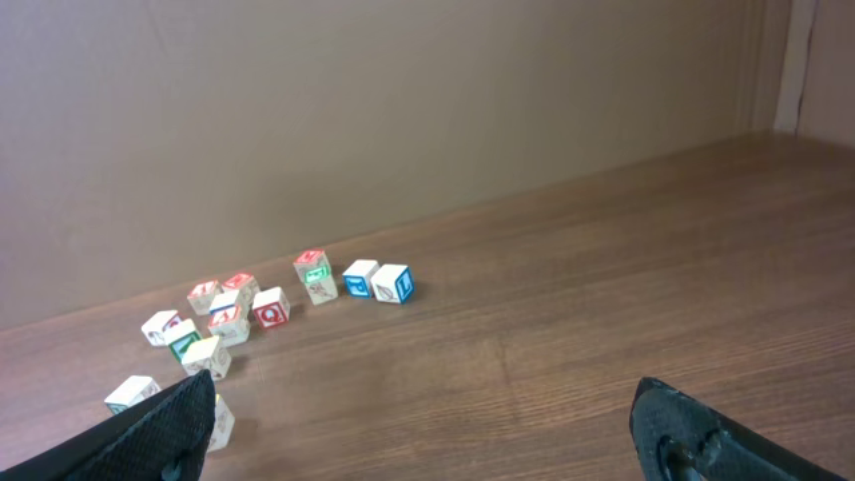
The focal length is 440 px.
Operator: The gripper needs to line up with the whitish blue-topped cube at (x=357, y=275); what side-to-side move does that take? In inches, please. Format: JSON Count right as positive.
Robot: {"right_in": -2.9}
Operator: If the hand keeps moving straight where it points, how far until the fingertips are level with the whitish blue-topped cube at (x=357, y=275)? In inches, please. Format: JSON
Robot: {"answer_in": 13.4}
